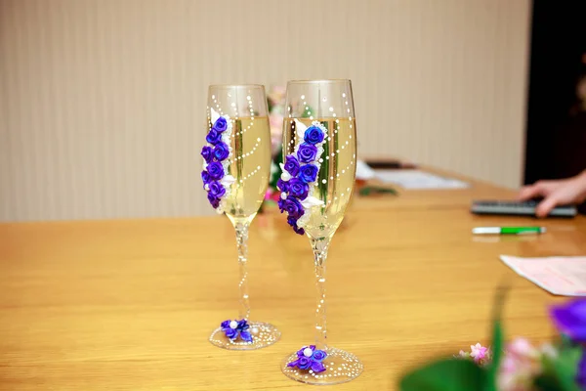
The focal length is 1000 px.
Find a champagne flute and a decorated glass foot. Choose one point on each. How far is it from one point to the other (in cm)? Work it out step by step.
Champagne flute: at (319, 203), depth ~ 85.3 cm
Decorated glass foot: at (321, 366), depth ~ 86.1 cm
Gap in the image plane ~ 14.0 cm
Depth gap = 86.1 - 85.3 = 0.8 cm
Total distance = sqrt(gap in the image plane**2 + depth gap**2) = sqrt(14.0**2 + 0.8**2) = 14.0 cm
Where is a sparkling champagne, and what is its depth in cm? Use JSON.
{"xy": [329, 171], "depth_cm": 85.4}
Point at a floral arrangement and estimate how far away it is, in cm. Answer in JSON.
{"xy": [302, 176], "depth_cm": 84.3}
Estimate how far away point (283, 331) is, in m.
0.971
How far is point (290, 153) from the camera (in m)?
0.863
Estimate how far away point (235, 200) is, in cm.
95.2
